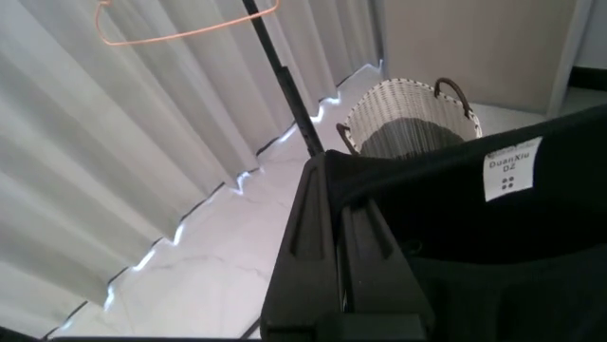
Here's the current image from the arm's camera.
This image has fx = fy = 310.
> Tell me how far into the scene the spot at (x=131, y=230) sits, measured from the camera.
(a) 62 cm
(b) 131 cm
(b) 131 cm
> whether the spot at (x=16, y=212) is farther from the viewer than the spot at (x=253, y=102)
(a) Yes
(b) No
(b) No
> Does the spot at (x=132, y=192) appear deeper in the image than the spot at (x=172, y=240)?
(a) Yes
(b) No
(b) No
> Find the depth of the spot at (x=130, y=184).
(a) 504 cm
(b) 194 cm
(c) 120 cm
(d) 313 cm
(c) 120 cm
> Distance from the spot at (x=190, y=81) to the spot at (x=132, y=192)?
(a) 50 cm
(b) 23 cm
(a) 50 cm
